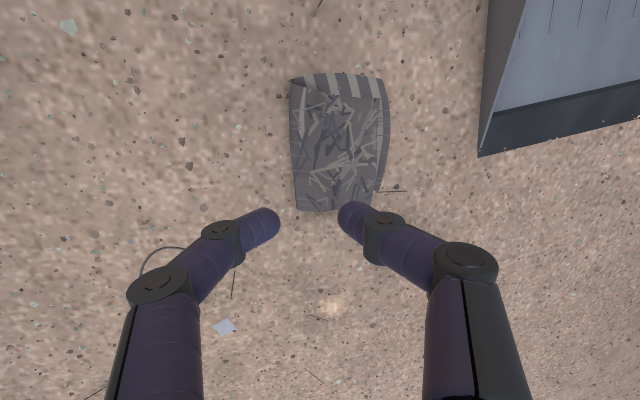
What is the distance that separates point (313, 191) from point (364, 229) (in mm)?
147

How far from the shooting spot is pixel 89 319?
0.895 feet

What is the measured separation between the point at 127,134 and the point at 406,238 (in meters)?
0.23

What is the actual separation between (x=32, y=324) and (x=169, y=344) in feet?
1.07

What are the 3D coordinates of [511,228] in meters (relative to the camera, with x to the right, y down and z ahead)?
(0.240, 0.036, 0.336)

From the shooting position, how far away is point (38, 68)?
187 mm

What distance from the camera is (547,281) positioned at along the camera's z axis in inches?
15.48

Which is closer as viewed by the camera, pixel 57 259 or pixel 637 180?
pixel 57 259

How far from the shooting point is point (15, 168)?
0.683 ft

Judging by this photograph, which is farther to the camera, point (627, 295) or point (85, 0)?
point (627, 295)

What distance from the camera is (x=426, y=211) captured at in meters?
0.30

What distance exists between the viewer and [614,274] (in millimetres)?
419

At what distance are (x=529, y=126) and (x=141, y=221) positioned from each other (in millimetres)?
392

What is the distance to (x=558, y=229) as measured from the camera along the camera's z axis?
35.4cm

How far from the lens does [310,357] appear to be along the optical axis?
1.180ft

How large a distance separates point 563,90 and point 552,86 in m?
0.01

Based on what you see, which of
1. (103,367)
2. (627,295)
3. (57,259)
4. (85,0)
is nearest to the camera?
(85,0)

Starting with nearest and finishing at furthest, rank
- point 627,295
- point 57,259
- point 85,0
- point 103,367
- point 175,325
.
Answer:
1. point 175,325
2. point 85,0
3. point 57,259
4. point 103,367
5. point 627,295

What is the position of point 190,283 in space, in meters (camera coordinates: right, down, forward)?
(-0.043, 0.028, 0.089)

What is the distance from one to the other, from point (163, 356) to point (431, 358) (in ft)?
0.20

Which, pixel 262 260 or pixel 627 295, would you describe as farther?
pixel 627 295

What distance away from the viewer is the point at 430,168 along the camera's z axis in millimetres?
279

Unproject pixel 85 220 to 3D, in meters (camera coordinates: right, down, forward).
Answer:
(-0.204, 0.018, 0.234)
